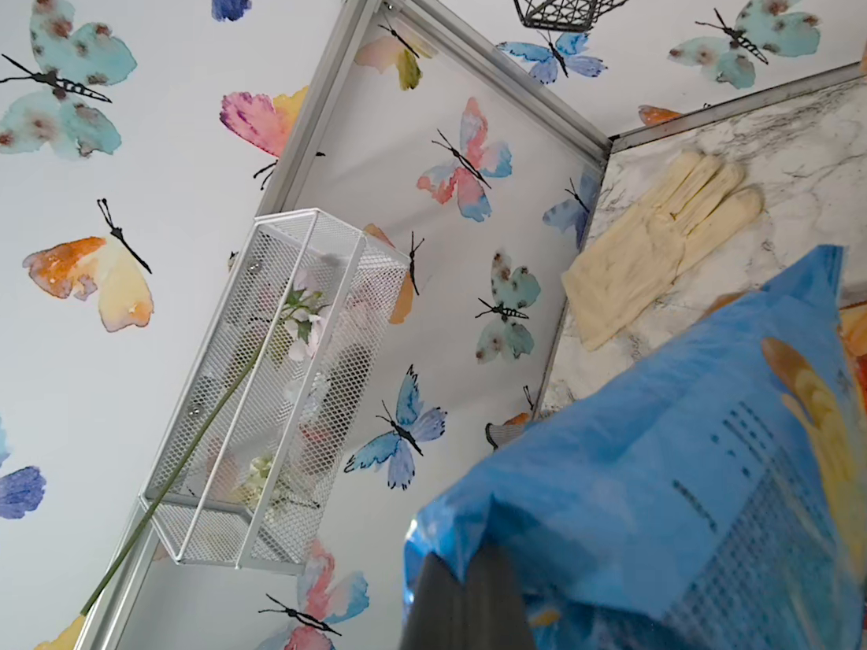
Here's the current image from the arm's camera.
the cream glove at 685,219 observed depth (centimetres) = 58
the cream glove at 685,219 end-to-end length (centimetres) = 24
